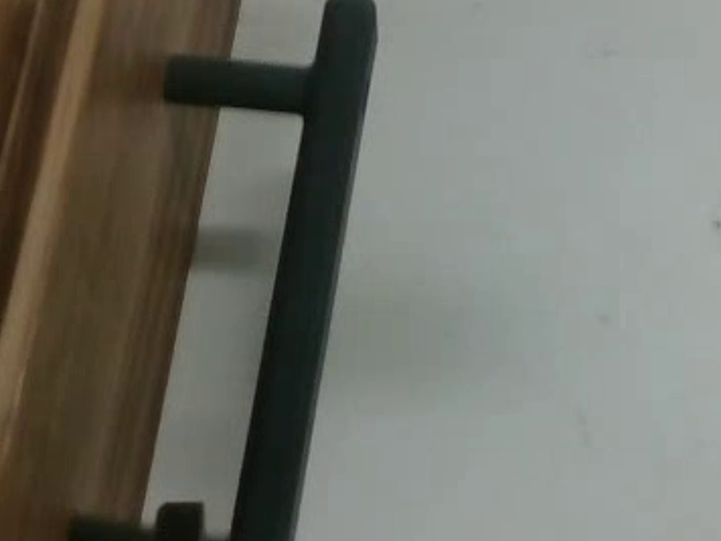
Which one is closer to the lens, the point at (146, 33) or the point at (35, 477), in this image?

Going with the point at (35, 477).

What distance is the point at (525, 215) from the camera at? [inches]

I'd estimate 15.4 inches.

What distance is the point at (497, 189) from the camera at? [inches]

The camera is 15.5 inches from the point at (497, 189).

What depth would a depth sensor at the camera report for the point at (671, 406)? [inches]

Maybe 14.4 inches.

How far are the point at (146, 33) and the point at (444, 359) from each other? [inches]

Just about 5.3 inches.

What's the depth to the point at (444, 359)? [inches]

14.9 inches from the camera.

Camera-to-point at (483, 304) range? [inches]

15.1 inches or so.

